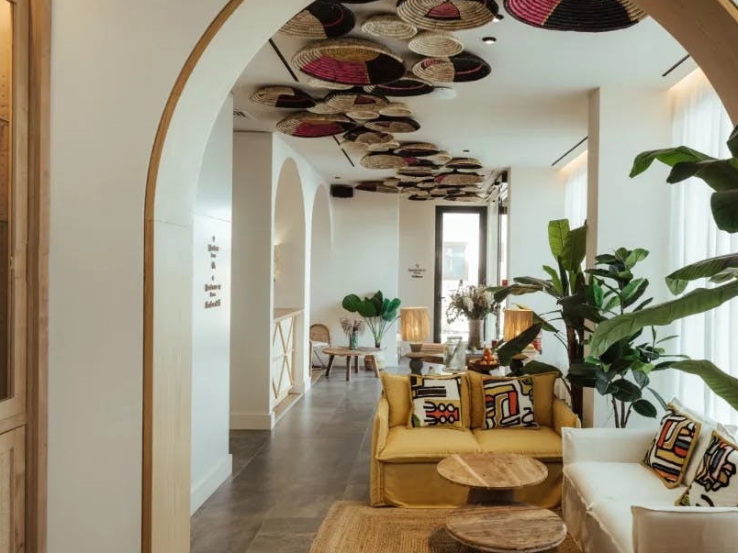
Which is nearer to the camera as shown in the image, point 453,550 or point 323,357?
point 453,550

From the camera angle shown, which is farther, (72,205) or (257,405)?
(257,405)

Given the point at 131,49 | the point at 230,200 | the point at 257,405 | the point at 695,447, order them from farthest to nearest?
the point at 257,405 > the point at 230,200 > the point at 695,447 > the point at 131,49

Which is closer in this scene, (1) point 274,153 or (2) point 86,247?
(2) point 86,247

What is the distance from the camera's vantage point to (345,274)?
462 inches

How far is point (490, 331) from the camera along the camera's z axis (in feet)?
36.4

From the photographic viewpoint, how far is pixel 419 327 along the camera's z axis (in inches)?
438

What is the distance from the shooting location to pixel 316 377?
33.8ft

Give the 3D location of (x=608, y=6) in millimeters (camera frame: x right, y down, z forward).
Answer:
(1146, -1295, 2998)

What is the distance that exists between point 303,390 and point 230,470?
338 cm

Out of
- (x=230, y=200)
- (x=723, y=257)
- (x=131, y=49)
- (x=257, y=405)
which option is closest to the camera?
(x=723, y=257)

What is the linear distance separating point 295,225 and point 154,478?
6.68 metres

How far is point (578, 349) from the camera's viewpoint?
428cm

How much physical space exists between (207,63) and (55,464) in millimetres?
1273

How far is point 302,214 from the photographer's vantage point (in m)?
8.57

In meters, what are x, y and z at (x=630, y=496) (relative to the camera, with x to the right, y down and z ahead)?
(1.41, 1.19, 3.43)

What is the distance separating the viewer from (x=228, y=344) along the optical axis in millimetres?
5616

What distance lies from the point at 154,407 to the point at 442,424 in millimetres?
3304

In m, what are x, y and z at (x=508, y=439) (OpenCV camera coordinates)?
(1.01, 1.19, 4.68)

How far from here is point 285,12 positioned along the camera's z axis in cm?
221

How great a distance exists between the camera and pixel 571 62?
4.14 metres

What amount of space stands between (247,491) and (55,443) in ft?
10.4

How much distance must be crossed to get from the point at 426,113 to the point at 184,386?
13.5ft
